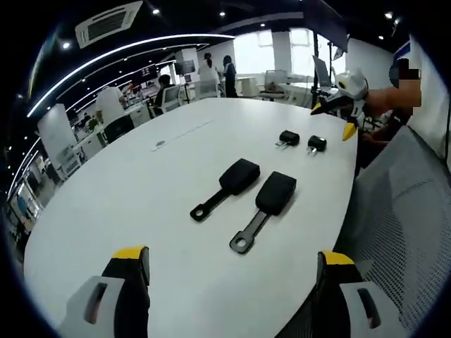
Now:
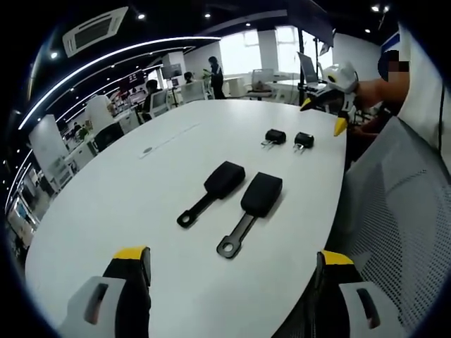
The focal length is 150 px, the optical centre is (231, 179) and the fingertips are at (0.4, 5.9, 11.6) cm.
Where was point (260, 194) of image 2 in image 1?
[275, 193]
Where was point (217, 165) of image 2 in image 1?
[232, 162]
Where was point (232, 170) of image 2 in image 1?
[247, 167]
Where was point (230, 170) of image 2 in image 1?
[246, 168]
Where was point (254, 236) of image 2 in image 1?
[267, 233]
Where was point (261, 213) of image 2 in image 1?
[274, 211]
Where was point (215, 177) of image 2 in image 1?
[230, 174]
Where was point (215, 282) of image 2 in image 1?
[226, 276]
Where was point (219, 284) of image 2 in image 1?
[230, 278]
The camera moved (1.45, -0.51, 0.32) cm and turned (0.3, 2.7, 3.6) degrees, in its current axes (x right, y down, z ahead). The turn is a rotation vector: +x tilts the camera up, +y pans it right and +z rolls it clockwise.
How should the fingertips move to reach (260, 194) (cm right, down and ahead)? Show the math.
In image 1: (275, 193)
Lens distortion: small
With the camera's turn undone = (275, 193) rotated by (-0.3, -2.7, -3.6) degrees = (268, 191)
Disparity in x = 268 - 260 = 8 px, too small to triangulate
Depth ~ 23.3 cm
Right of the camera ~ 4.7 cm
Down from the camera ~ 2.5 cm
From the fingertips = (right, down, depth) - fingertips = (4.7, 2.5, 23.3) - (0.4, 5.9, 11.6) = (4.3, -3.4, 11.7) cm
Between the fingers? no
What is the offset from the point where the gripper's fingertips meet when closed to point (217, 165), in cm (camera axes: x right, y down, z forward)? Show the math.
In image 1: (232, 162)
Lens distortion: small
With the camera's turn undone = (232, 162) rotated by (-0.3, -2.7, -3.6) degrees = (224, 163)
Disparity in x = 224 - 217 = 7 px, too small to triangulate
Depth ~ 35.1 cm
Right of the camera = (x - centre x) * depth / focal length = (217 - 231) * 35.1 / 150 = -3.3 cm
Down from the camera = (y - centre y) * depth / focal length = (165 - 179) * 35.1 / 150 = -3.3 cm
From the fingertips = (right, down, depth) - fingertips = (-3.3, -3.3, 35.1) - (0.4, 5.9, 11.6) = (-3.7, -9.2, 23.5) cm
Between the fingers? no
